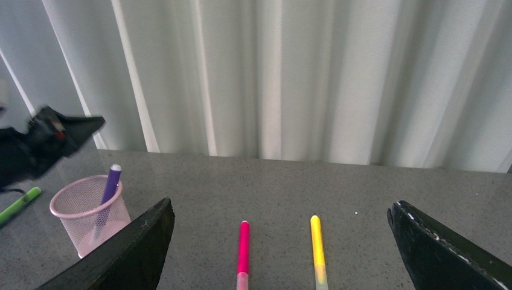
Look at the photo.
<question>How far is the yellow marker from where the fingertips are?
A: 65.7 cm
B: 14.1 cm
C: 30.4 cm
D: 141.8 cm</question>
<answer>C: 30.4 cm</answer>
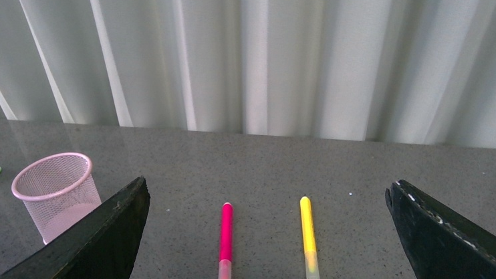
<question>How far is the pink pen from where the fingertips are?
A: 44.7 cm
B: 29.5 cm
C: 67.6 cm
D: 19.5 cm</question>
<answer>B: 29.5 cm</answer>
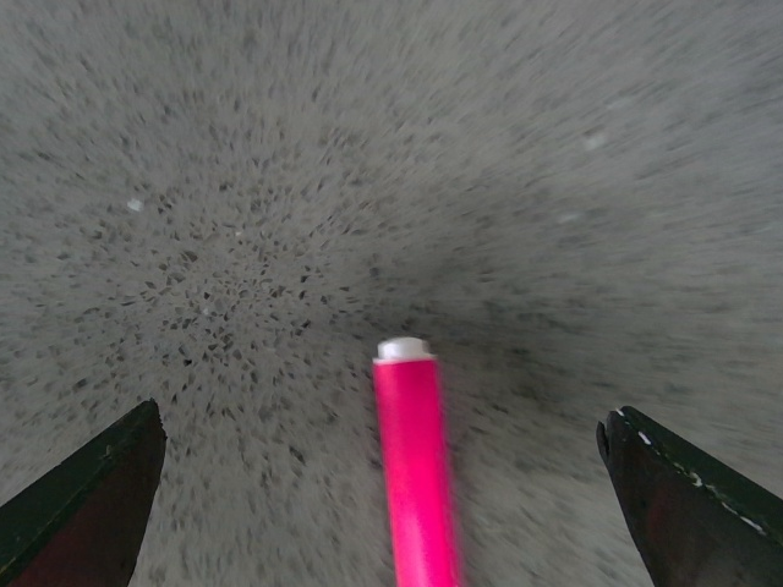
<question>How far is the pink pen from where the fingertips are?
A: 10.2 cm
B: 1.1 cm
C: 2.2 cm
D: 4.8 cm</question>
<answer>C: 2.2 cm</answer>
